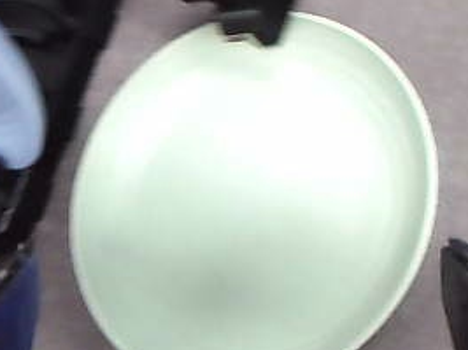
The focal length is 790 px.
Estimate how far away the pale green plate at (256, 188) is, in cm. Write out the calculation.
Physical size ≈ 20.1 cm
Edge pixels: (71, 231), (436, 183)
Size in the image = √((436 − 71)² + (231 − 183)²) = 368 px
Distance from the camera = focal length × physical size ÷ size in the image = 790 × 20.1 ÷ 368 = 43.1 cm
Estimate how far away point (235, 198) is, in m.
0.43
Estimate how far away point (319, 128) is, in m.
0.42
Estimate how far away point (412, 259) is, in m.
0.37
